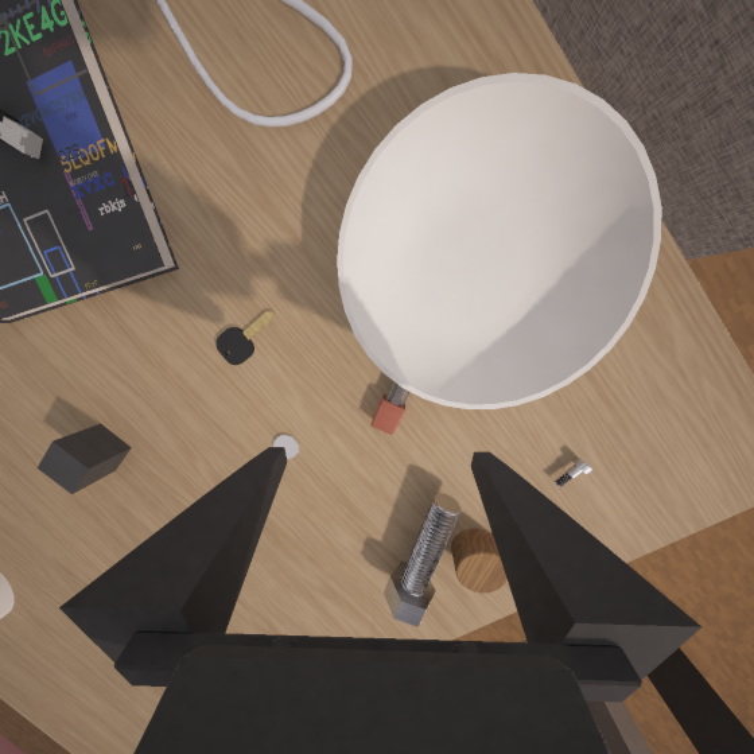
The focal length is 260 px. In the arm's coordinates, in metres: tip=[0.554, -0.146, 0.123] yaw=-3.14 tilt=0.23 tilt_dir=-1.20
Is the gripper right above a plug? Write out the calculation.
Plug: pixel (391, 409)
Going straight down, the gripper lands at: (387, 408)
Gap right in the picture ≈ 0.002 m
Gap up in the picture ≈ -0.001 m
Picture right, in the arm's axes = (cos(yaw), sin(yaw)) = (cos(-3.14), sin(-3.14)) = (-1.000, -0.002)
Picture up, in the arm's axes = (-sin(yaw), cos(yaw)) = (0.002, -1.000)
Move = gap right · picture right + gap up · picture up = 0.002 · (-1.000, -0.002) + (-0.001) · (0.002, -1.000) = (-0.002, 0.001) m
Target = tip + move = (0.554, -0.146) + (-0.002, 0.001) = (0.552, -0.145) m
Length of the move = √((-0.002)² + 0.001²) = 0.002 m
Lined up (within 0.02 m)? 0.002 < 0.02, so yes
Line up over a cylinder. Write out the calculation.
Cylinder: pixel (477, 560)
Going straight down, the gripper lands at: (387, 408)
Gap right in the picture ≈ 0.065 m
Gap up in the picture ≈ -0.103 m
Picture right, in the arm's axes = (cos(yaw), sin(yaw)) = (cos(-3.14), sin(-3.14)) = (-1.000, -0.002)
Picture up, in the arm's axes = (-sin(yaw), cos(yaw)) = (0.002, -1.000)
Move = gap right · picture right + gap up · picture up = 0.065 · (-1.000, -0.002) + (-0.103) · (0.002, -1.000) = (-0.065, 0.103) m
Target = tip + move = (0.554, -0.146) + (-0.065, 0.103) = (0.489, -0.043) m
Length of the move = √((-0.065)² + 0.103²) = 0.122 m
Lined up before the move (within 0.02 m)? 0.122 ≥ 0.02, so no
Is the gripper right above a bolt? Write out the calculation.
Bolt: pixel (422, 563)
Going straight down, the gripper lands at: (387, 408)
Gap right in the picture ≈ 0.028 m
Gap up in the picture ≈ -0.107 m
Picture right, in the arm's axes = (cos(yaw), sin(yaw)) = (cos(-3.14), sin(-3.14)) = (-1.000, -0.002)
Picture up, in the arm's axes = (-sin(yaw), cos(yaw)) = (0.002, -1.000)
Move = gap right · picture right + gap up · picture up = 0.028 · (-1.000, -0.002) + (-0.107) · (0.002, -1.000) = (-0.028, 0.107) m
Target = tip + move = (0.554, -0.146) + (-0.028, 0.107) = (0.526, -0.039) m
Length of the move = √((-0.028)² + 0.107²) = 0.111 m
Lined up (within 0.02 m)? 0.111 ≥ 0.02, so no
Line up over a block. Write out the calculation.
Block: pixel (84, 458)
Going straight down, the gripper lands at: (387, 408)
Gap right in the picture ≈ -0.214 m
Gap up in the picture ≈ -0.044 m
Picture right, in the arm's axes = (cos(yaw), sin(yaw)) = (cos(-3.14), sin(-3.14)) = (-1.000, -0.002)
Picture up, in the arm's axes = (-sin(yaw), cos(yaw)) = (0.002, -1.000)
Move = gap right · picture right + gap up · picture up = -0.214 · (-1.000, -0.002) + (-0.044) · (0.002, -1.000) = (0.214, 0.044) m
Target = tip + move = (0.554, -0.146) + (0.214, 0.044) = (0.768, -0.102) m
Length of the move = √(0.214² + 0.044²) = 0.218 m
Lined up before the move (within 0.02 m)? 0.218 ≥ 0.02, so no
